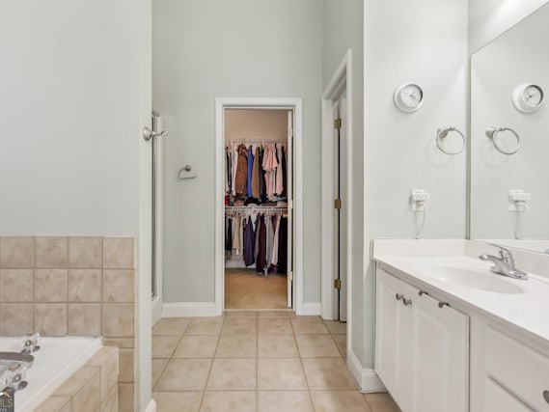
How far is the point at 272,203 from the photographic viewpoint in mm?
4148

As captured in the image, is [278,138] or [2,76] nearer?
[2,76]

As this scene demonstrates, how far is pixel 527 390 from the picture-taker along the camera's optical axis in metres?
0.73

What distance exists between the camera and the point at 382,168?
1.65m

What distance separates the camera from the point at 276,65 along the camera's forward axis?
265cm

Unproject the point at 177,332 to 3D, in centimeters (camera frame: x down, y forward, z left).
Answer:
(107, 228, 83)

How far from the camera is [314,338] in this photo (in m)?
2.23

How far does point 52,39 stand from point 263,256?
3332 millimetres

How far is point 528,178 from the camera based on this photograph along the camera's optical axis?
1.39 m

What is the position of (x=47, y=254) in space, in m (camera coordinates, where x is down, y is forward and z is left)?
(0.21, 1.16, 1.00)

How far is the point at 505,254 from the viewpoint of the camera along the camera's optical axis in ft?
4.38

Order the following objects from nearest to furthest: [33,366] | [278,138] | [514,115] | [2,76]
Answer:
[33,366] < [2,76] < [514,115] < [278,138]

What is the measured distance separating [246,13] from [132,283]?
266cm

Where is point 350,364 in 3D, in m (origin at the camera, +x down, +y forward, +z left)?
(1.02, 1.79, -0.48)

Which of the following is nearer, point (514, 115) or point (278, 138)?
point (514, 115)

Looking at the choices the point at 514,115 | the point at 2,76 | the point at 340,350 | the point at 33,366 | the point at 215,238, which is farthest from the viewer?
the point at 215,238

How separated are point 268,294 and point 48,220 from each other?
2.49 metres

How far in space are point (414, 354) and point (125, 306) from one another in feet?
4.21

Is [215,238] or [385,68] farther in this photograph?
[215,238]

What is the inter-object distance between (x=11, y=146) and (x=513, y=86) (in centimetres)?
243

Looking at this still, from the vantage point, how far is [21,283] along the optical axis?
1.15 metres

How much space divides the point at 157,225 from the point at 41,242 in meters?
1.36

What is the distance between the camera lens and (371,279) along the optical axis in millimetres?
1647
